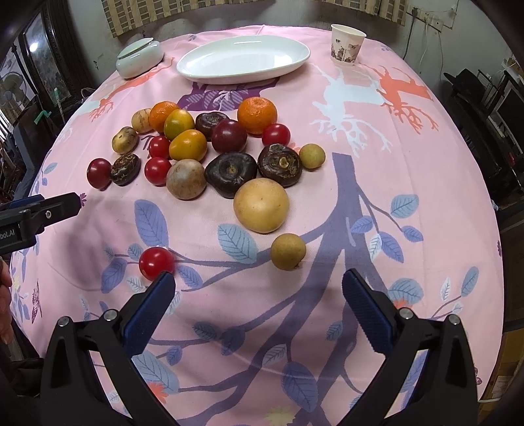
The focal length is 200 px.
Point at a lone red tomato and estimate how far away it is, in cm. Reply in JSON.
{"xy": [156, 263], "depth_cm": 14.4}
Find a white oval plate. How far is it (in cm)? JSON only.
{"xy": [244, 59], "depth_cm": 31.9}
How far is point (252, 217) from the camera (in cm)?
15.6
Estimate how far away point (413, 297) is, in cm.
13.6
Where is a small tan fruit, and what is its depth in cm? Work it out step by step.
Location: (288, 251)
Edge pixels: (276, 266), (298, 236)
Size in pixels = sqrt((298 - 276)**2 + (266 - 236)**2) = 37 px
Actual size ~ 2.9 cm
Distance = focal length * actual size / size in pixels = 200 * 2.9 / 37 = 15.7 cm
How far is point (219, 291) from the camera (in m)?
0.156
